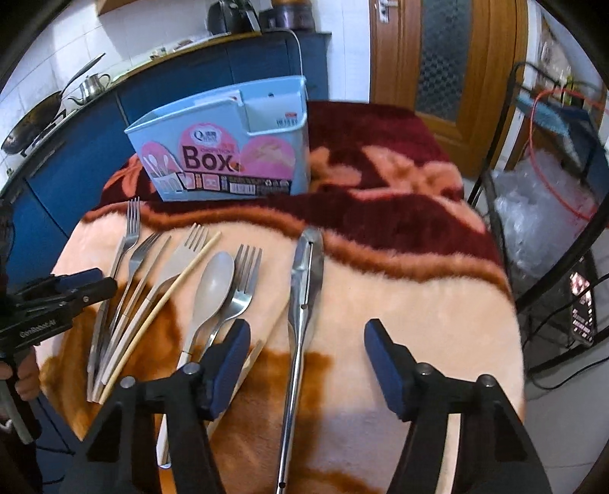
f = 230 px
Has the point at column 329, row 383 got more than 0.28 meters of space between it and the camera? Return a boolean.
false
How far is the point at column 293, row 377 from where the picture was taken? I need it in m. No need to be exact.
0.12 meters
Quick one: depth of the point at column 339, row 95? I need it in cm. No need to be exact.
124 centimeters
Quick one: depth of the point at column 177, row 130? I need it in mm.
161 millimeters
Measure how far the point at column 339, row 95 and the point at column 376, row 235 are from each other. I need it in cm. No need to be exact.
153 centimeters
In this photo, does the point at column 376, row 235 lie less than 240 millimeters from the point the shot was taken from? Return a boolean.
true
